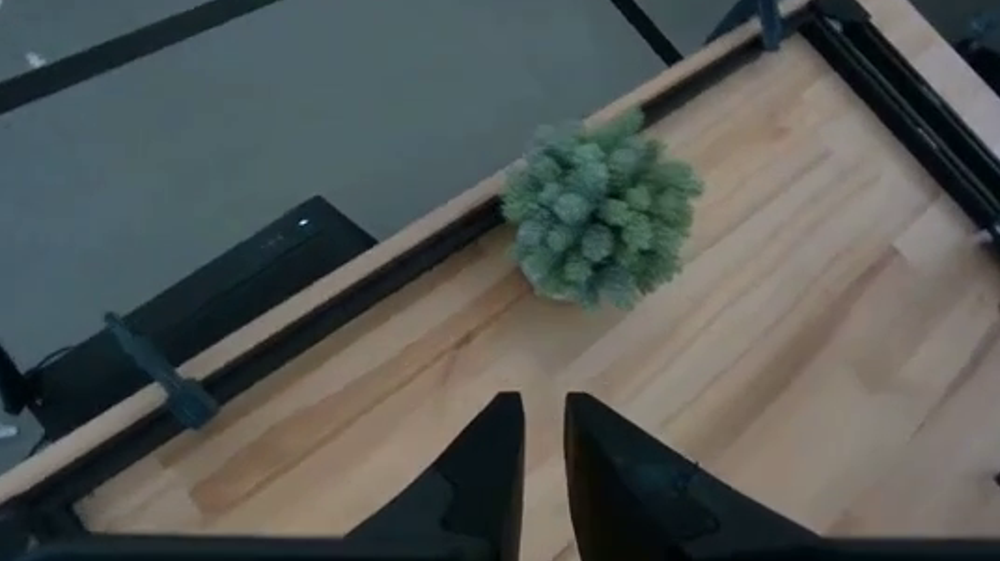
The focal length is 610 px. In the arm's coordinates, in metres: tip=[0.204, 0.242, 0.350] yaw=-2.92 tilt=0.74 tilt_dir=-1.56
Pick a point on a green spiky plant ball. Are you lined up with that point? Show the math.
Green spiky plant ball: pixel (597, 196)
Where the gripper would land if it went straight down: (417, 525)
Gap right in the picture ≈ 0.103 m
Gap up in the picture ≈ 0.207 m
Picture right, in the arm's axes = (cos(yaw), sin(yaw)) = (cos(-2.92), sin(-2.92)) = (-0.976, -0.220)
Picture up, in the arm's axes = (-sin(yaw), cos(yaw)) = (0.220, -0.976)
Move = gap right × picture right + gap up × picture up = 0.103 × (-0.976, -0.220) + 0.207 × (0.220, -0.976) = (-0.055, -0.225) m
Goal = tip + move = (0.204, 0.242) + (-0.055, -0.225) = (0.149, 0.017) m
Distance to move = √((-0.055)² + (-0.225)²) = 0.232 m
Lined up (within 0.02 m)? 0.232 ≥ 0.02, so no
